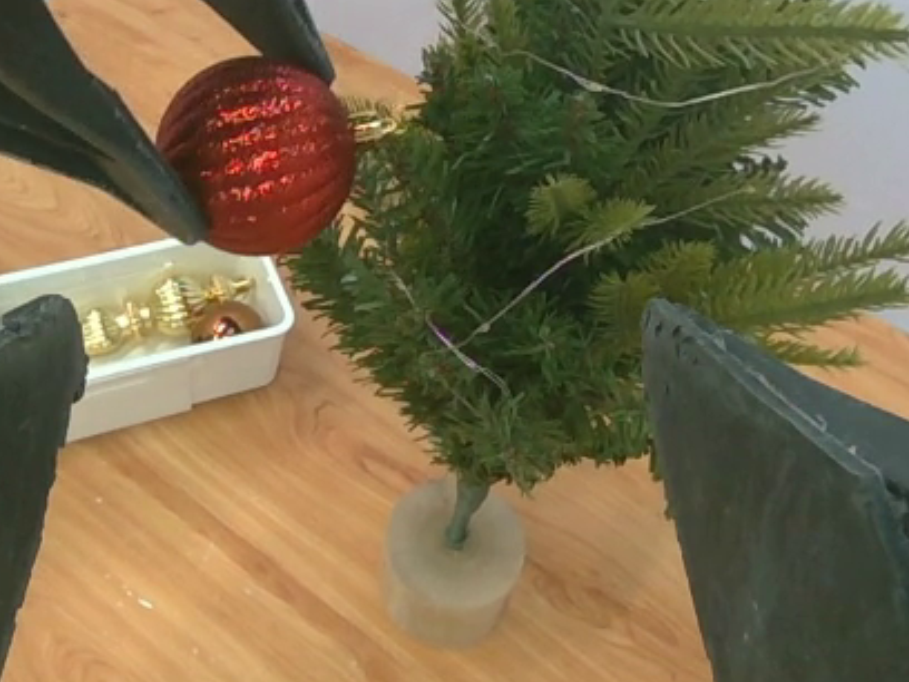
If a depth cutoff kept only the closer of the shiny gold ball at [230, 317] and the red glitter bauble at [255, 139], would the shiny gold ball at [230, 317] be cut out?
Answer: yes
If the gripper traveled in a straight line from the camera to each object, which trip would be shorter, the red glitter bauble at [255, 139] or the shiny gold ball at [230, 317]?
Answer: the red glitter bauble
